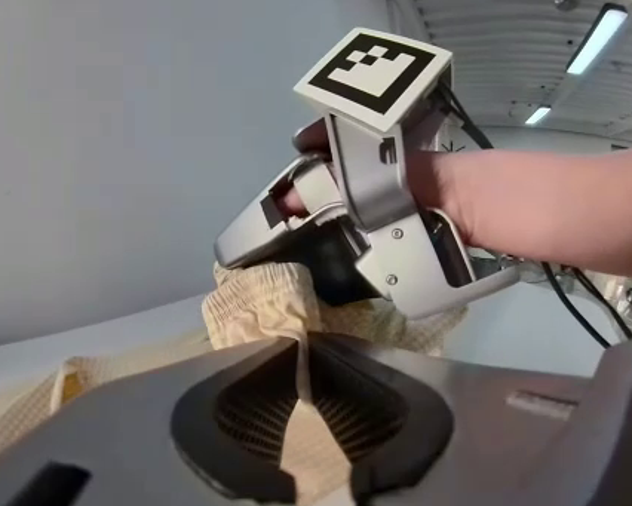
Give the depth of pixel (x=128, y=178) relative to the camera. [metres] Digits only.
0.29
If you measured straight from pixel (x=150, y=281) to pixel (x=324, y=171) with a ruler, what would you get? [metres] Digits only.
0.41
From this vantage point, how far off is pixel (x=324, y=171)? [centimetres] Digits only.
12
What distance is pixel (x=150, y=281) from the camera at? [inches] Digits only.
14
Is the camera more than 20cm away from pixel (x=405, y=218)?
No
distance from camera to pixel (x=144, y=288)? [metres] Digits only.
0.35
